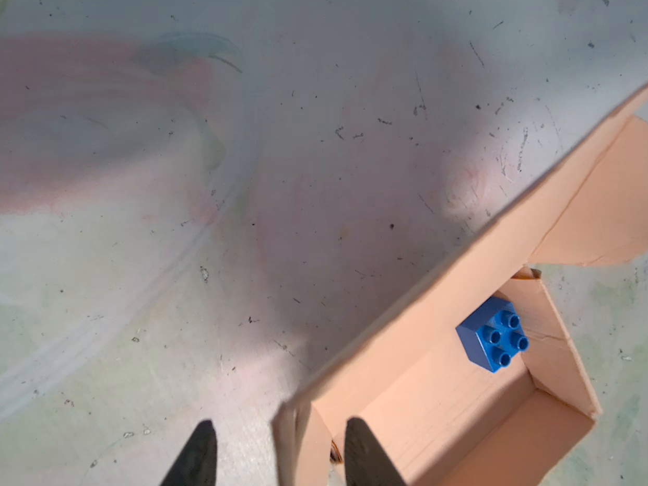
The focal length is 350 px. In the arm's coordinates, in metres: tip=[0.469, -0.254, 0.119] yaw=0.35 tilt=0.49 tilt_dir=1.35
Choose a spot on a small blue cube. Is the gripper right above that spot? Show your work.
Small blue cube: at (492, 334)
Where the gripper would land: (220, 317)
Gap right in the picture ≈ 0.165 m
Gap up in the picture ≈ -0.017 m
Picture right, in the arm's axes = (cos(yaw), sin(yaw)) = (cos(0.35), sin(0.35)) = (0.939, 0.343)
Picture up, in the arm's axes = (-sin(yaw), cos(yaw)) = (-0.343, 0.939)
Move = gap right × picture right + gap up × picture up = 0.165 × (0.939, 0.343) + (-0.017) × (-0.343, 0.939) = (0.161, 0.041) m
New position = tip + move = (0.469, -0.254) + (0.161, 0.041) = (0.630, -0.213) m
Distance to move = √(0.161² + 0.041²) = 0.166 m
Lined up (within 0.02 m)? 0.166 ≥ 0.02, so no
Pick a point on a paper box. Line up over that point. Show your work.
Paper box: at (474, 430)
Where the gripper would land: (220, 317)
Gap right in the picture ≈ 0.177 m
Gap up in the picture ≈ -0.089 m
Picture right, in the arm's axes = (cos(yaw), sin(yaw)) = (cos(0.35), sin(0.35)) = (0.939, 0.343)
Picture up, in the arm's axes = (-sin(yaw), cos(yaw)) = (-0.343, 0.939)
Move = gap right × picture right + gap up × picture up = 0.177 × (0.939, 0.343) + (-0.089) × (-0.343, 0.939) = (0.197, -0.023) m
New position = tip + move = (0.469, -0.254) + (0.197, -0.023) = (0.666, -0.277) m
Distance to move = √(0.197² + (-0.023)²) = 0.198 m
Lined up already (within 0.02 m)? 0.198 ≥ 0.02, so no
